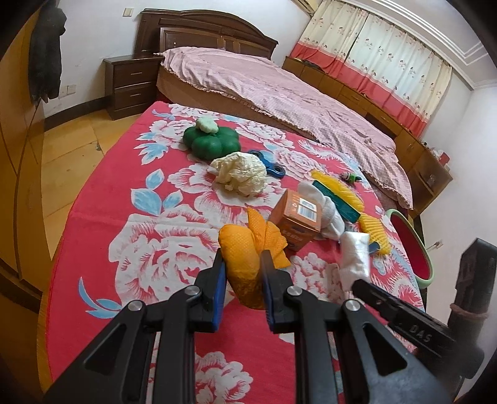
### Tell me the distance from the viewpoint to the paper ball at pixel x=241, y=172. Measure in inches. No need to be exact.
About 9in

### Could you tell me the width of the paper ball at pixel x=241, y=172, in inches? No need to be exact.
About 2in

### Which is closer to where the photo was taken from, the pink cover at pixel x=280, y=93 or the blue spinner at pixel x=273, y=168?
The blue spinner

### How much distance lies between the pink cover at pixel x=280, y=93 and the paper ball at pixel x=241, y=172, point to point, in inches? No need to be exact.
About 38in

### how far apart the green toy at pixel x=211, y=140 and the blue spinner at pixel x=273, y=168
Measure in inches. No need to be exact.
About 4in

